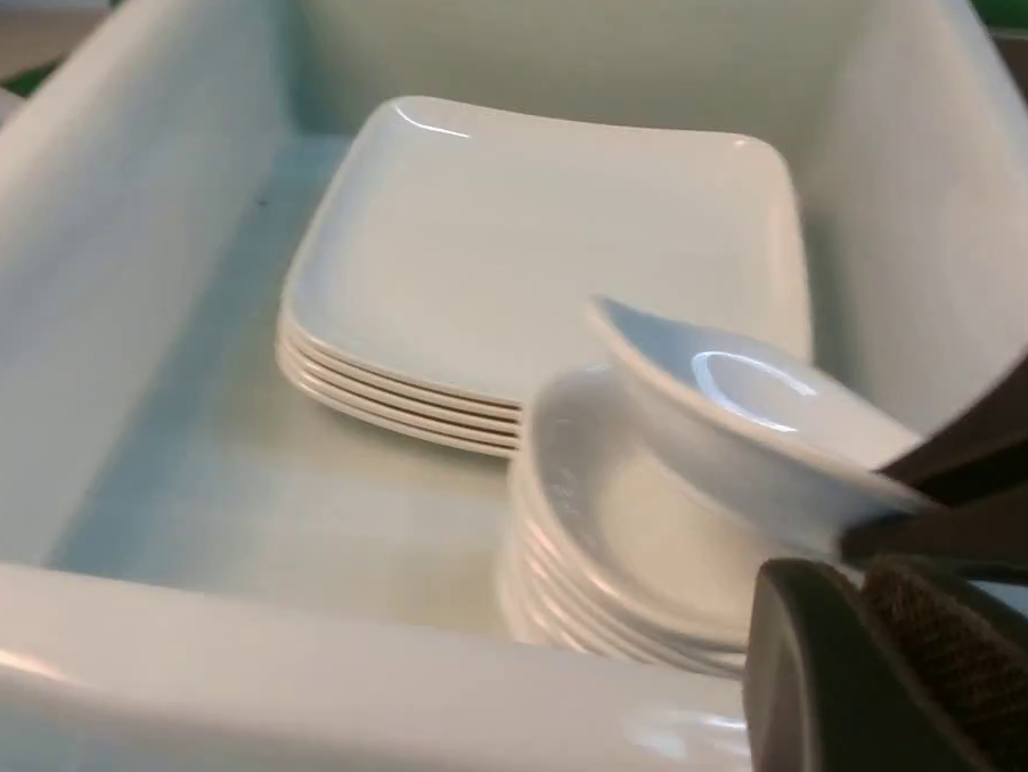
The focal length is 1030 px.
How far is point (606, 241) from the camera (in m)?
0.520
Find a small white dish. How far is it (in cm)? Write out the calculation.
Location: (336, 399)
Edge pixels: (280, 370), (499, 457)
Size in pixels = √((499 - 280)² + (457 - 370)²) = 236 px
Physical size ≈ 10.4 cm
Distance = focal length · physical size / size in pixels = 1030 · 10.4 / 236 = 45.4 cm
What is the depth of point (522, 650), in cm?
22.7
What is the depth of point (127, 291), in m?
0.453
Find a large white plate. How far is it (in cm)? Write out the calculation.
Location: (499, 214)
Edge pixels: (308, 232), (807, 291)
Size in pixels = √((807 - 308)² + (291 - 232)²) = 502 px
Physical size ≈ 23.6 cm
Distance = focal length · physical size / size in pixels = 1030 · 23.6 / 502 = 48.4 cm
